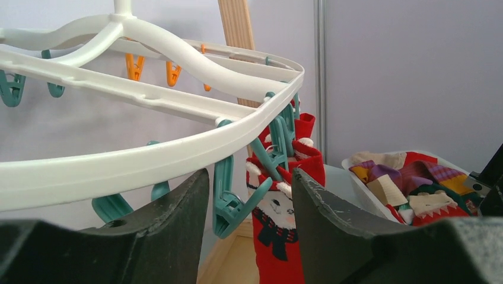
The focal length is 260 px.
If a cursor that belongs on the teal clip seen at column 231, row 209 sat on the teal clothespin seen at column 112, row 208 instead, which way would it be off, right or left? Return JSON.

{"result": "left"}

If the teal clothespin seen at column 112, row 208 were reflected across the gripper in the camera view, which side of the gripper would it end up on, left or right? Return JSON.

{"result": "right"}

